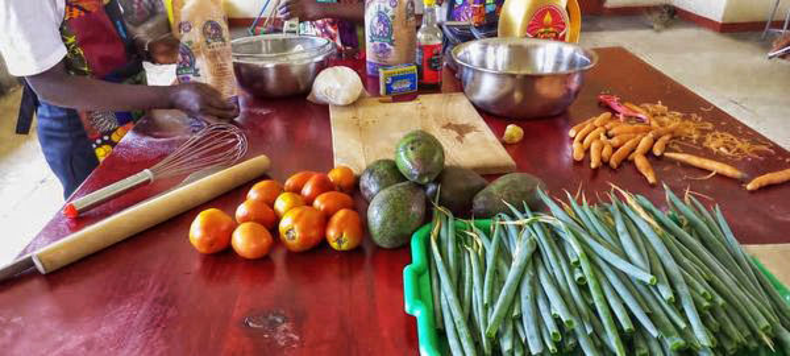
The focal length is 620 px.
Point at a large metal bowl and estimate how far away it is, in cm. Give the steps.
Position in the image: (522, 75)
Opposite edges: (458, 73), (582, 77)
Apparent size = sqrt((582 - 458)**2 + (77 - 73)**2) = 124 px
Physical size ~ 25.8 cm
Depth = focal length * physical size / apparent size = 620 * 25.8 / 124 = 129.0 cm
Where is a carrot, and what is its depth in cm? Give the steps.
Position in the image: (706, 164)
Opposite edges: (664, 153), (745, 176)
Apparent size = sqrt((745 - 664)**2 + (176 - 153)**2) = 84 px
Physical size ~ 14.7 cm
Depth = focal length * physical size / apparent size = 620 * 14.7 / 84 = 108.5 cm
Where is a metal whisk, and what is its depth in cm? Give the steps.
Position in the image: (174, 164)
Opposite edges: (63, 212), (244, 135)
Apparent size = sqrt((244 - 63)**2 + (212 - 135)**2) = 197 px
Physical size ~ 37.4 cm
Depth = focal length * physical size / apparent size = 620 * 37.4 / 197 = 117.7 cm
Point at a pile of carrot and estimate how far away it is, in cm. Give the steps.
Position in the image: (620, 143)
Opposite edges: (569, 135), (736, 169)
Apparent size = sqrt((736 - 569)**2 + (169 - 135)**2) = 170 px
Physical size ~ 32.2 cm
Depth = focal length * physical size / apparent size = 620 * 32.2 / 170 = 117.4 cm
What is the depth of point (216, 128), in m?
1.271
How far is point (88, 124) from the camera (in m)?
1.379
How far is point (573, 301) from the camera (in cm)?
73.2
